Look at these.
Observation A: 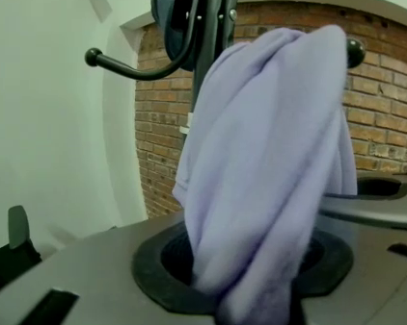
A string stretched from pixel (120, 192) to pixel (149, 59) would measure 81.1 cm.
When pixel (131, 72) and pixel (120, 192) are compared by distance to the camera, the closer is pixel (131, 72).
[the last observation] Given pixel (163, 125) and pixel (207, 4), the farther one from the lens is pixel (163, 125).
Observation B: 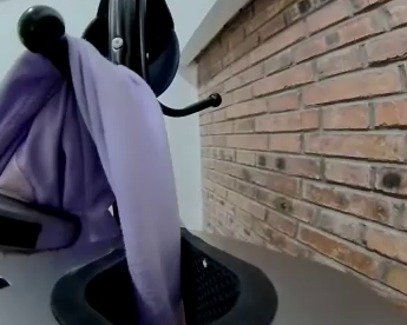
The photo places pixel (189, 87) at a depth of 98.1 cm.
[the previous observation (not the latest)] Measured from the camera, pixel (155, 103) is 74.0 cm away.
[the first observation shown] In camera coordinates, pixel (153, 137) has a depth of 81.6 cm.
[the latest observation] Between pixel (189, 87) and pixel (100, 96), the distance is 99.1 cm.
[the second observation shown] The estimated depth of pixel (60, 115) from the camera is 8.6 cm.
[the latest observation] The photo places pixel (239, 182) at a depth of 71.4 cm.
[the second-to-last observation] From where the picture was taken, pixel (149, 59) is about 68.7 cm away.
